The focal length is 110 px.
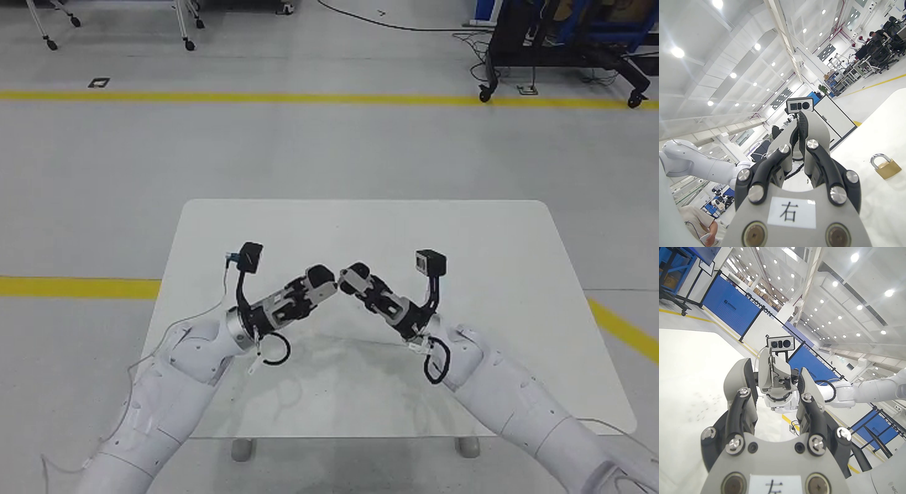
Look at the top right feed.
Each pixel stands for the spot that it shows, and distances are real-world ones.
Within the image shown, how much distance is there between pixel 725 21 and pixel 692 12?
642 mm

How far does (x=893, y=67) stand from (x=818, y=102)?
9.710ft

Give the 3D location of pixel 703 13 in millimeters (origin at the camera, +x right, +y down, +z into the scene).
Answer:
(-1534, -2098, 1939)

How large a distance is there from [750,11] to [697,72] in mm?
1995

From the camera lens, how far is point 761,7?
7.835 feet

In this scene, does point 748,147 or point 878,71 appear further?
point 748,147

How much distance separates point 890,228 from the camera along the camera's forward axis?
6.31 inches

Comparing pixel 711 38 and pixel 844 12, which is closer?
pixel 711 38

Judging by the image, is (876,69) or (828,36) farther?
(828,36)

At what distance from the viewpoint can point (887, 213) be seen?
183 mm

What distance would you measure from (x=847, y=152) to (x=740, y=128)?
6290 mm

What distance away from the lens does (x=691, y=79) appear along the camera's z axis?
2933 millimetres

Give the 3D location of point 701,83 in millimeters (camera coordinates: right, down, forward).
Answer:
(-2192, -1094, 3048)

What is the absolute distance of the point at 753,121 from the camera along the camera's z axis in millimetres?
6596

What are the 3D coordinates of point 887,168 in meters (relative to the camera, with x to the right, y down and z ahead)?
(0.239, 0.105, 0.224)

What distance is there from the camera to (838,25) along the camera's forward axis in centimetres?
519.1

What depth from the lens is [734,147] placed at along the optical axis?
569.0 centimetres

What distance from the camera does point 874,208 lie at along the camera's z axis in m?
0.21

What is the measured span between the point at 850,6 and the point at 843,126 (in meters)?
6.75

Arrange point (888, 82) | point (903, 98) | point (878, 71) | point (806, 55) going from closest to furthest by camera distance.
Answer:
point (903, 98) → point (888, 82) → point (878, 71) → point (806, 55)

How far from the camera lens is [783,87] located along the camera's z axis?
6.22m

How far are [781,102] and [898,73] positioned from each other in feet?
16.38

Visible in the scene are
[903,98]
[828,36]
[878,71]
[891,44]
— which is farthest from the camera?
[828,36]
